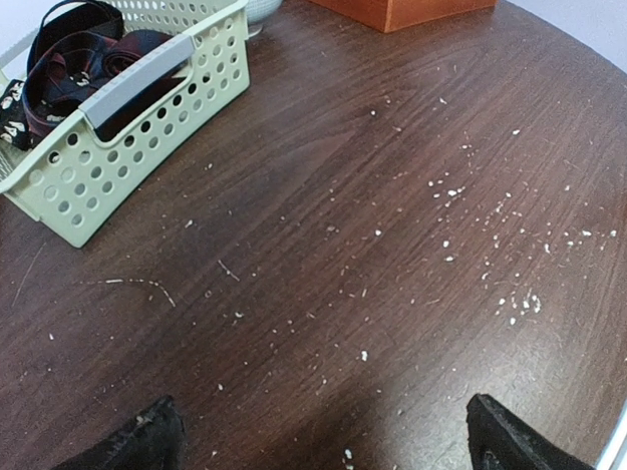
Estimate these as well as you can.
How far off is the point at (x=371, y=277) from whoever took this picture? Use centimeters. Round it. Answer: About 18 centimeters
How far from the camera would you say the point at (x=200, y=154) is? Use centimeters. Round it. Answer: About 23 centimeters
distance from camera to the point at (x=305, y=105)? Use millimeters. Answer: About 257 millimeters
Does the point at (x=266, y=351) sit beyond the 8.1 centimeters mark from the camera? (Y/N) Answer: Y
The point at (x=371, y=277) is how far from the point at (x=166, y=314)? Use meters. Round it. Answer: About 0.12 meters
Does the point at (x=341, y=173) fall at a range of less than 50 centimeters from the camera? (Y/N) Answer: Y
